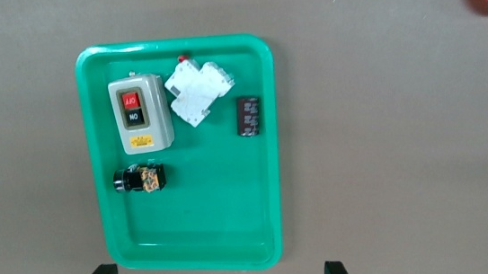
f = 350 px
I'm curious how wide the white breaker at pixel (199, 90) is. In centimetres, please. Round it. 8 centimetres
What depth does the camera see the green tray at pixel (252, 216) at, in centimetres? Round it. 52 centimetres
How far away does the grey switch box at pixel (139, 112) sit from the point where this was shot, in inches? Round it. 17 inches
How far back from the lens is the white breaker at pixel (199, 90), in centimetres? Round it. 44 centimetres
